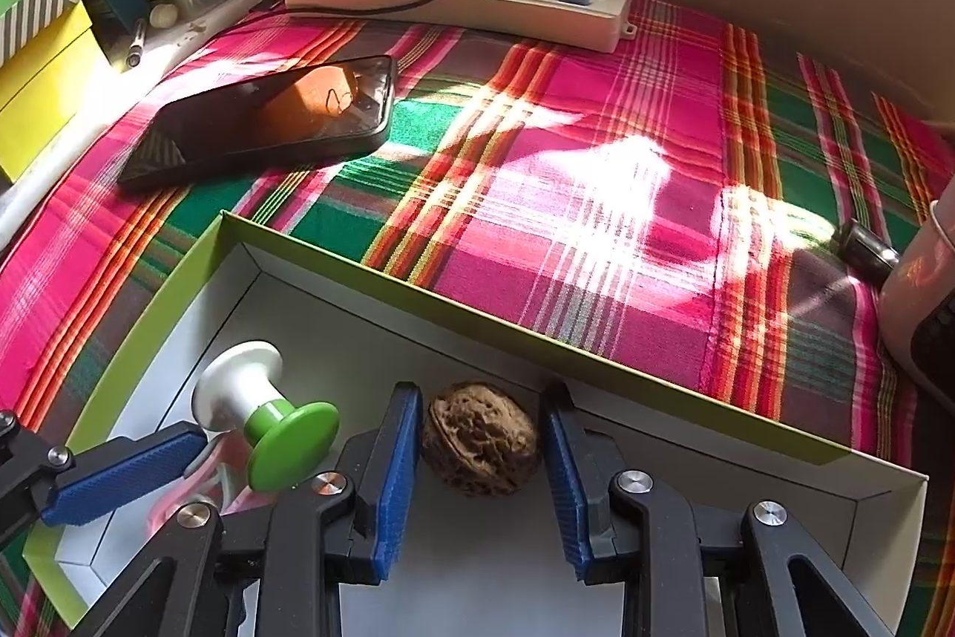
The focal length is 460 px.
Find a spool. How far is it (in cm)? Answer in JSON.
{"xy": [238, 394], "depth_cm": 11.0}
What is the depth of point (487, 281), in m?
0.16
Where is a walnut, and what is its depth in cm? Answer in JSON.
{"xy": [481, 441], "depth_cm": 10.3}
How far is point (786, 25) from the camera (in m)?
0.27
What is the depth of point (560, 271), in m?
0.16
